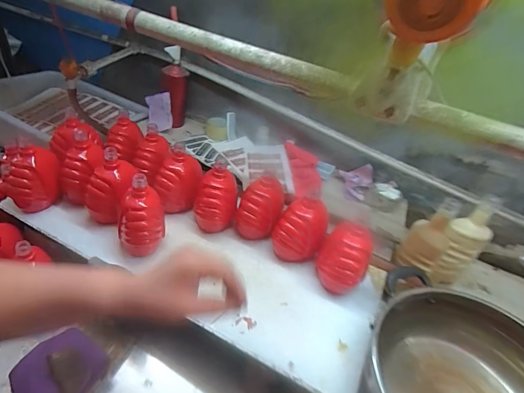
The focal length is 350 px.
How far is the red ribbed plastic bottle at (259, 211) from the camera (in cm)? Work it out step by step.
Endpoints: (274, 177), (244, 238)
Real size ≈ 14.5 cm
Size in pixels = √((274 - 244)² + (238 - 177)²) = 68 px
Depth = focal length · real size / size in pixels = 350 · 14.5 / 68 = 74.6 cm
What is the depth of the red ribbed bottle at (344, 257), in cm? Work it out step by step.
Endpoints: (344, 221), (344, 294)
Real size ≈ 13.8 cm
Size in pixels = 294 - 221 = 73 px
Depth = focal length · real size / size in pixels = 350 · 13.8 / 73 = 66.2 cm
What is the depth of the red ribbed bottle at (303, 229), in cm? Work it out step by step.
Endpoints: (300, 197), (300, 262)
Real size ≈ 13.1 cm
Size in pixels = 262 - 197 = 65 px
Depth = focal length · real size / size in pixels = 350 · 13.1 / 65 = 70.5 cm
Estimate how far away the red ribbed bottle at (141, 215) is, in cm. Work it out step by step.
Endpoints: (140, 173), (140, 257)
Real size ≈ 16.0 cm
Size in pixels = 257 - 173 = 84 px
Depth = focal length · real size / size in pixels = 350 · 16.0 / 84 = 66.7 cm
